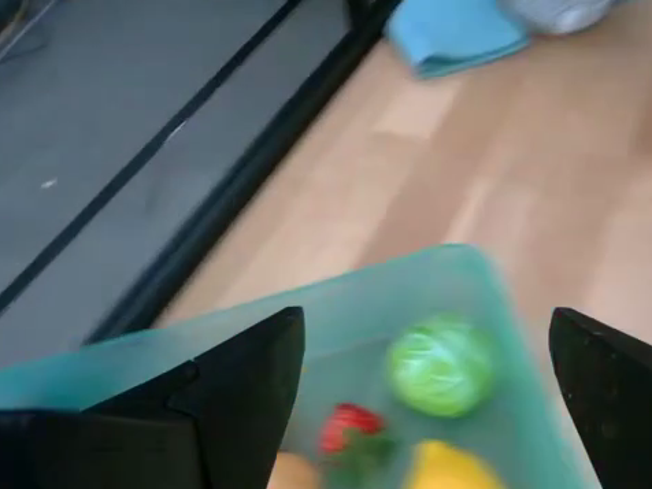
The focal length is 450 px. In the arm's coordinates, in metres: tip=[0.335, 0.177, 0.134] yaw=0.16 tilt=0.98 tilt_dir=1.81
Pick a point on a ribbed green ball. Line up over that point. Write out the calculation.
Ribbed green ball: at (441, 366)
Spot straight below the gripper: (445, 439)
Offset right in the image ≈ 0.001 m
Offset up in the image ≈ 0.029 m
Image right, in the arm's axes = (cos(yaw), sin(yaw)) = (cos(0.16), sin(0.16)) = (0.987, 0.159)
Image up, in the arm's axes = (-sin(yaw), cos(yaw)) = (-0.159, 0.987)
Move = offset right × image right + offset up × image up = 0.001 × (0.987, 0.159) + 0.029 × (-0.159, 0.987) = (-0.004, 0.029) m
Target = tip + move = (0.335, 0.177) + (-0.004, 0.029) = (0.331, 0.206) m
Length of the move = √((-0.004)² + 0.029²) = 0.029 m
Lined up to begin with (within 0.02 m)? 0.029 ≥ 0.02, so no
